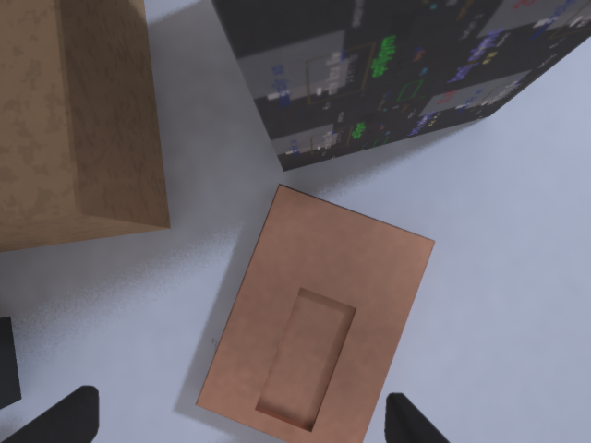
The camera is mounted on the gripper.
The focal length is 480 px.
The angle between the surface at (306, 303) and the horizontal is 0°.
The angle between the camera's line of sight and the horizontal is 85°.
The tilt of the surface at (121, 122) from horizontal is 90°.
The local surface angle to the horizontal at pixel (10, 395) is 90°.
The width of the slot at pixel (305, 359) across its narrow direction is 19 mm.
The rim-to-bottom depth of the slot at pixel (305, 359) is 4 mm.
